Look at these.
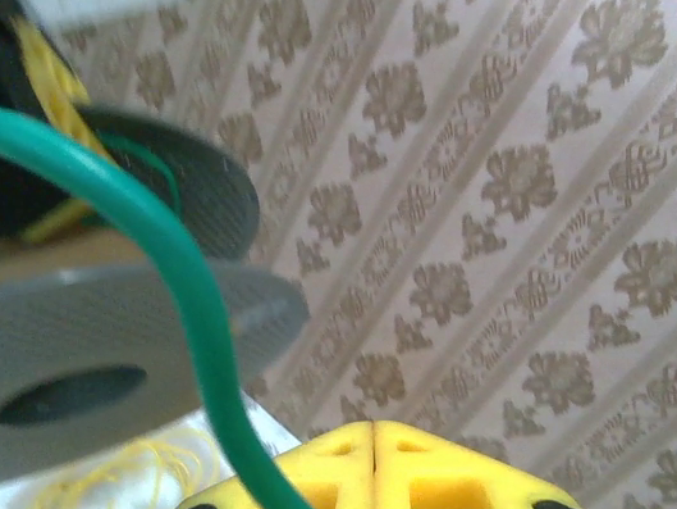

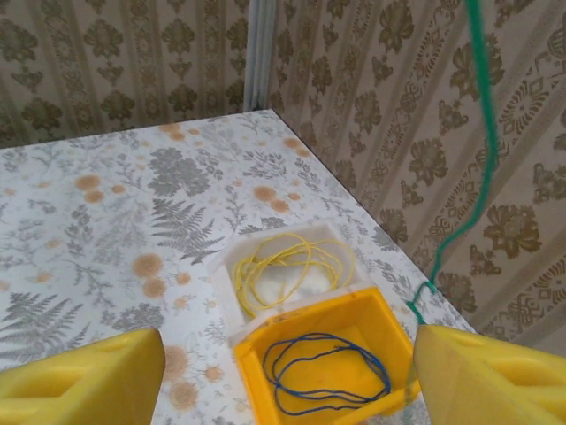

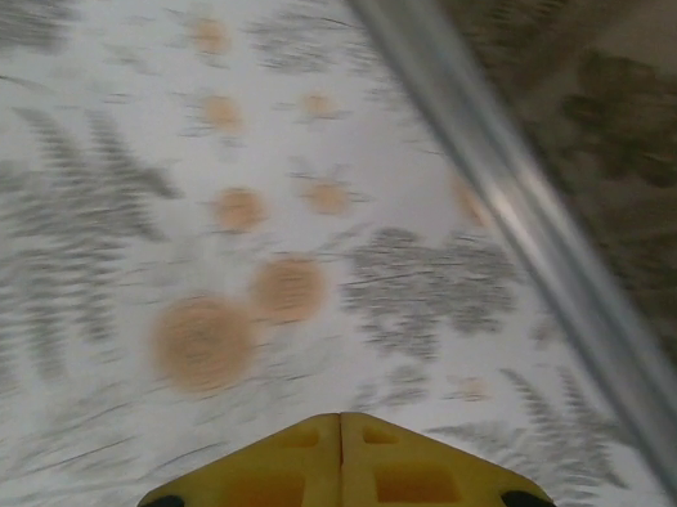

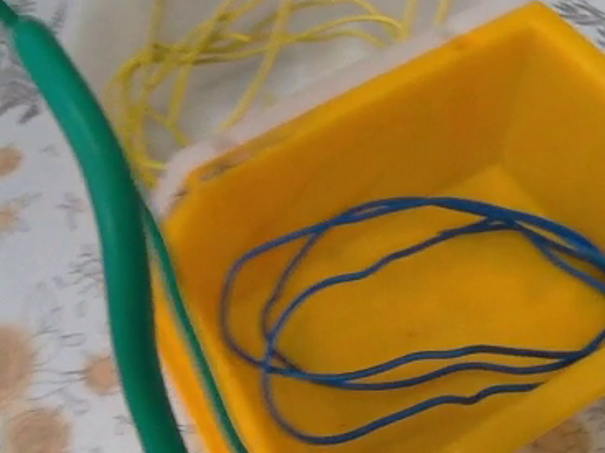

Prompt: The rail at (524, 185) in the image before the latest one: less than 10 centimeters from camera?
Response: nope

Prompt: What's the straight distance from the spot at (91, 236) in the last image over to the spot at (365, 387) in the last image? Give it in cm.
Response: 14.7

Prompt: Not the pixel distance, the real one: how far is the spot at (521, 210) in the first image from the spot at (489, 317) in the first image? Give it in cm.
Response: 11.1

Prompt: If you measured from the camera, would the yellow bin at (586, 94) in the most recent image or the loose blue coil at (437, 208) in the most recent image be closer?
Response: yellow bin

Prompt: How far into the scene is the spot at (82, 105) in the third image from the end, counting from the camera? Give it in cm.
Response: 70.9

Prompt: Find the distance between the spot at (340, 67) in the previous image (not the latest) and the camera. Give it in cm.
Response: 22.5

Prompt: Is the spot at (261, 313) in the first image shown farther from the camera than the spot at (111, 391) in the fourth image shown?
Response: nope

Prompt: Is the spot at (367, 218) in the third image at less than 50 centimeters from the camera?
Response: yep

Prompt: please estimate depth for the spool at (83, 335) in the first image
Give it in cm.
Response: 16.3

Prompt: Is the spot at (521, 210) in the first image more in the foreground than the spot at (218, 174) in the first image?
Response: nope

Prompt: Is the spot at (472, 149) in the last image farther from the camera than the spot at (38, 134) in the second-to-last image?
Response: yep

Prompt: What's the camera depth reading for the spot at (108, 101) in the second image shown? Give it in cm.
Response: 72.7

